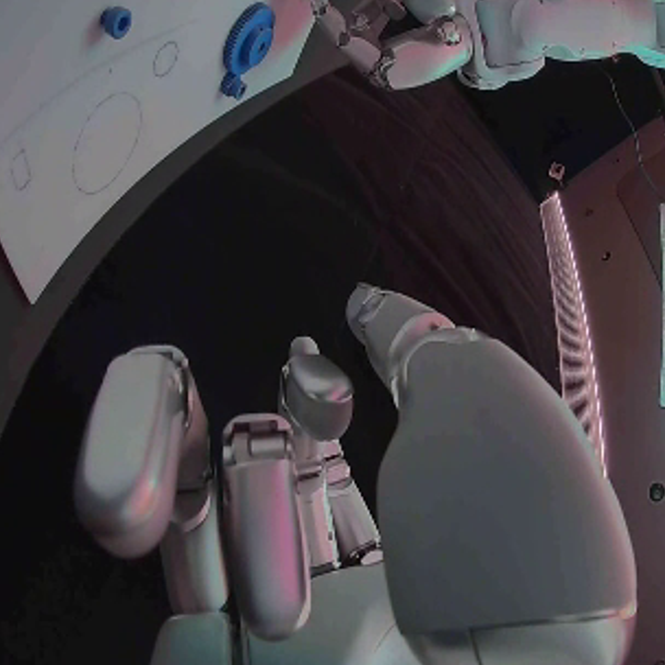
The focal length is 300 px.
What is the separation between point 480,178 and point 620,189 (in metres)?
1.364

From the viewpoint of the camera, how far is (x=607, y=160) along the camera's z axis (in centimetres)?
180.7

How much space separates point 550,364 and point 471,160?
120.0 cm

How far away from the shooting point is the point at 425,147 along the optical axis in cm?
139.8

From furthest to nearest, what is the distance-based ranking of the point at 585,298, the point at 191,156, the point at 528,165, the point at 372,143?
the point at 528,165 > the point at 585,298 > the point at 372,143 > the point at 191,156

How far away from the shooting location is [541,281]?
6.104 feet

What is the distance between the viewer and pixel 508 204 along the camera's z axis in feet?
6.158

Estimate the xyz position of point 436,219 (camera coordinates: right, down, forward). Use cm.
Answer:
(45.0, -41.8, 124.8)

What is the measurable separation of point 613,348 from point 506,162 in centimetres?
159.1

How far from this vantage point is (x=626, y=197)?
4.937 ft

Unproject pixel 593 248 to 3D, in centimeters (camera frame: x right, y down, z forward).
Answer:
(197.4, -62.2, 168.6)

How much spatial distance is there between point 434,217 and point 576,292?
1449mm

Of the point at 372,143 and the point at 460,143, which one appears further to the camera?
the point at 460,143

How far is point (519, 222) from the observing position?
1913mm

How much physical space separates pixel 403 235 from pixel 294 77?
724 mm

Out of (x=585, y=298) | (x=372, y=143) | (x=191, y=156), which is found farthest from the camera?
(x=585, y=298)

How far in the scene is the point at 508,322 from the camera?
1377 mm

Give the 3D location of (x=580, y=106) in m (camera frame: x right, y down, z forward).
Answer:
(2.081, -1.777, 1.790)

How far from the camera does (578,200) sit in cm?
200.2

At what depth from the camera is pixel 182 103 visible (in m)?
0.230

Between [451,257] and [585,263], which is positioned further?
[585,263]

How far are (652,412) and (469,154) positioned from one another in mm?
1699

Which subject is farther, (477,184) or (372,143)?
(477,184)
